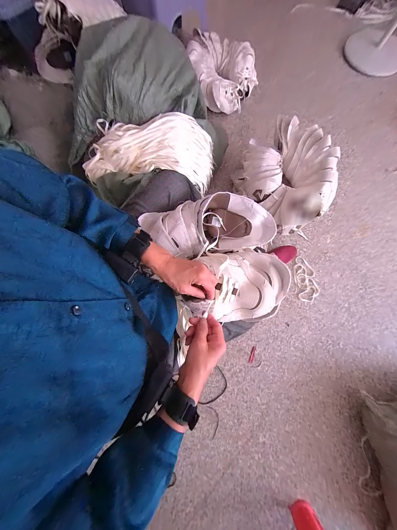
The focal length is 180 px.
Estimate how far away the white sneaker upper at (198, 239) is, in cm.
47.6
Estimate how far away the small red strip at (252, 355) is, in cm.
83.0
